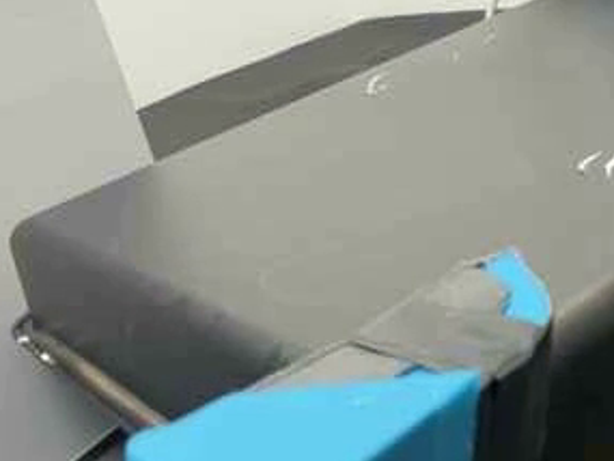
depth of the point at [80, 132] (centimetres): 48
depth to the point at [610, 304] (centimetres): 19
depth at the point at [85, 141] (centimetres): 48
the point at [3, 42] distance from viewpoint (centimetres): 46
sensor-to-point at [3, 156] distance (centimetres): 46
